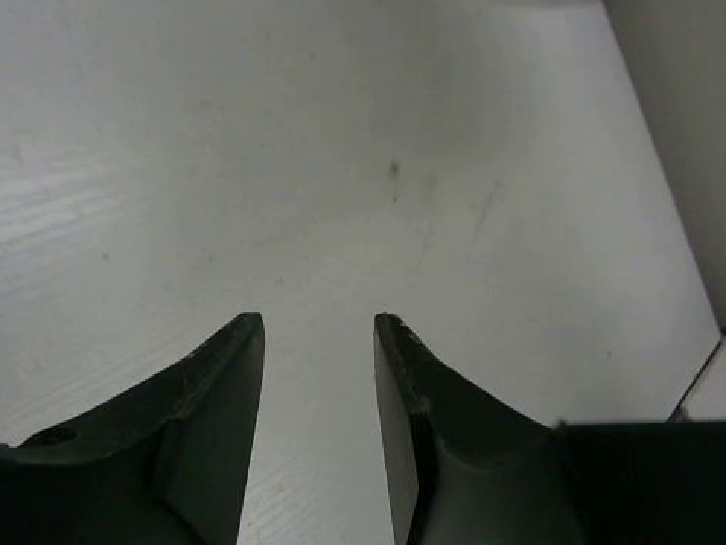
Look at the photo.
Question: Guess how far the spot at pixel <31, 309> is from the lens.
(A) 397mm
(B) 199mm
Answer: B

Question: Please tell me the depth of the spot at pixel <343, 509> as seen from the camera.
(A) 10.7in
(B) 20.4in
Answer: A

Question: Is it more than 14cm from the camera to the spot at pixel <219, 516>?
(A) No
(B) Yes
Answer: A

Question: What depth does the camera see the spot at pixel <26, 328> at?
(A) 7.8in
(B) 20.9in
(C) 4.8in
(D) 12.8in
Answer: A

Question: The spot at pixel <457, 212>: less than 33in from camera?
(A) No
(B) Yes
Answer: B

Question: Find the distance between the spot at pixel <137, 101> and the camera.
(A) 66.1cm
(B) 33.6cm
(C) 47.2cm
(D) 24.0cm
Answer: D

